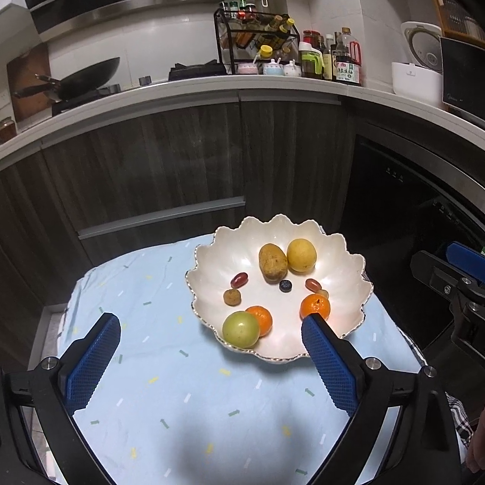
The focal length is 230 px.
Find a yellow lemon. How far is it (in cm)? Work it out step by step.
Location: (301, 255)
Edges: (301, 238), (301, 274)
Apparent size = 274 - 238 = 36 px
Real size ≈ 6.2 cm
Depth = focal length · real size / apparent size = 230 · 6.2 / 36 = 39.6 cm
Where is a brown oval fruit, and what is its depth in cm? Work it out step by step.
Location: (273, 261)
Edges: (259, 269), (286, 256)
Apparent size = √((286 - 259)² + (269 - 256)²) = 30 px
Real size ≈ 5.1 cm
Depth = focal length · real size / apparent size = 230 · 5.1 / 30 = 39.1 cm
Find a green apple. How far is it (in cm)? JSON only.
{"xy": [240, 328], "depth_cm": 26.2}
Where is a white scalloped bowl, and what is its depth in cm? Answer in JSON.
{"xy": [346, 265], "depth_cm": 34.7}
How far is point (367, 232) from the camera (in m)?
0.683
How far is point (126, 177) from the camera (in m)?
0.623
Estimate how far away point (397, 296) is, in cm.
56.8
